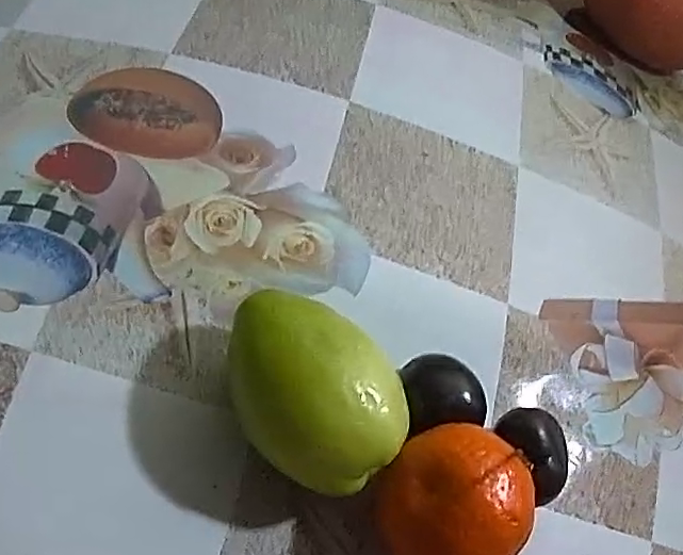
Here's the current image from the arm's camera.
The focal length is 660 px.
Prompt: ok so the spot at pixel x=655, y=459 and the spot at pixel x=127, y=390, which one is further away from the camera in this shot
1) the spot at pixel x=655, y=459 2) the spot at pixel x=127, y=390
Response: 1

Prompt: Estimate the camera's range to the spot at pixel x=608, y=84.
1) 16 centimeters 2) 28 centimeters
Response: 2

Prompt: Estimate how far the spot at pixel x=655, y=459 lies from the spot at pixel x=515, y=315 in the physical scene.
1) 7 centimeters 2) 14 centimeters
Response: 1

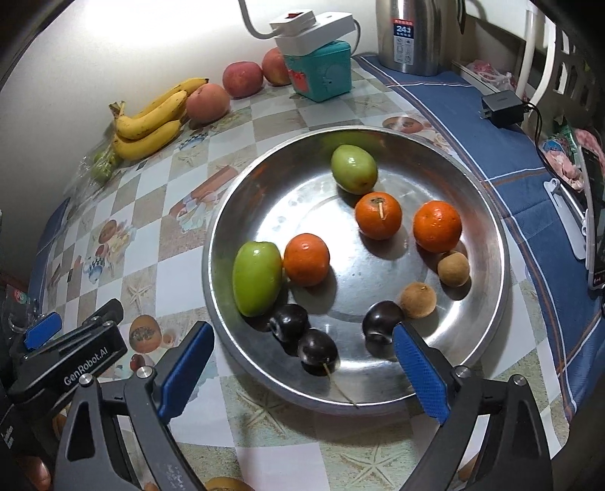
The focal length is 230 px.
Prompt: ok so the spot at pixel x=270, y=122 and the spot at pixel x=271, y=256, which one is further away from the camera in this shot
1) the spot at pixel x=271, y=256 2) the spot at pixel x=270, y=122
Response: 2

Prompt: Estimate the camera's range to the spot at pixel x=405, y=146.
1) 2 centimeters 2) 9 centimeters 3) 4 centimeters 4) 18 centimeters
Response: 4

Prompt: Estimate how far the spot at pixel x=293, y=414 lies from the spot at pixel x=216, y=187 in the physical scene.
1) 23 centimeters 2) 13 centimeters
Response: 1

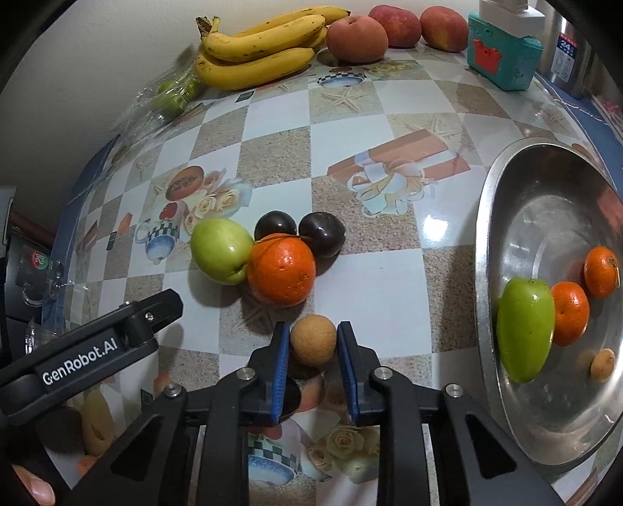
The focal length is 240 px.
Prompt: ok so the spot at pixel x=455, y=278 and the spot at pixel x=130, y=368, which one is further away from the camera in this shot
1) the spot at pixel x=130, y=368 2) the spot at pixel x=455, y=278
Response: 1

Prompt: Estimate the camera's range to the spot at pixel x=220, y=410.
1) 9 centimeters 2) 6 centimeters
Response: 2

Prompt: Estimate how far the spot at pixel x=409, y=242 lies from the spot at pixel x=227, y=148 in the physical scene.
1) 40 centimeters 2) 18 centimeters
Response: 2

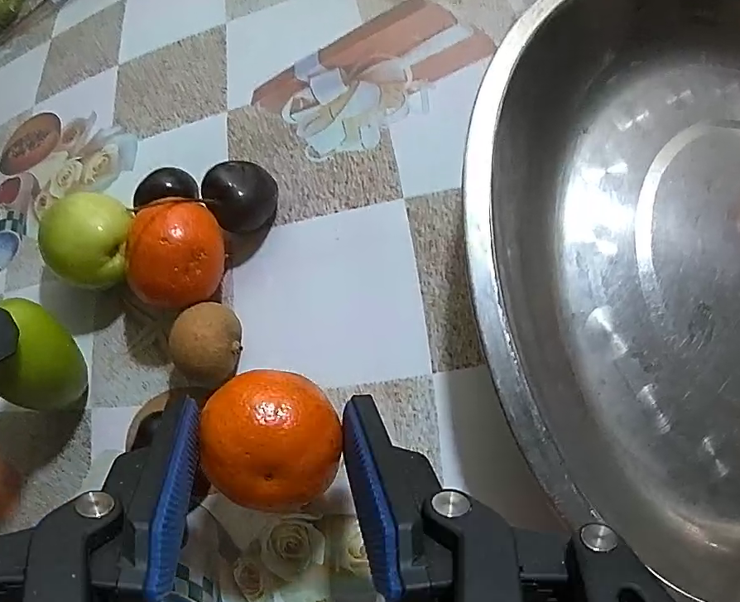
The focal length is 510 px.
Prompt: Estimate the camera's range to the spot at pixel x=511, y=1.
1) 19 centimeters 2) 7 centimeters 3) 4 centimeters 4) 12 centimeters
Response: 1

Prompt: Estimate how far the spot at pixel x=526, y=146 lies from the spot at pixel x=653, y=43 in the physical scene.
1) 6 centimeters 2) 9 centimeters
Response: 2

